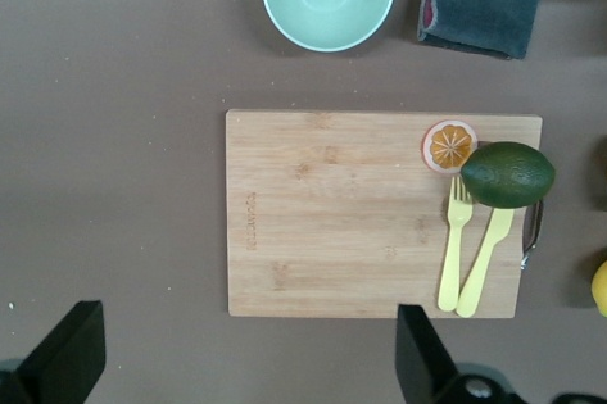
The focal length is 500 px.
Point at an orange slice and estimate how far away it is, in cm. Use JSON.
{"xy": [448, 143], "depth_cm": 51.5}
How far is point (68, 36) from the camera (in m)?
0.508
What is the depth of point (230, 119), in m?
0.514
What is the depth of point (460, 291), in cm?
55.7
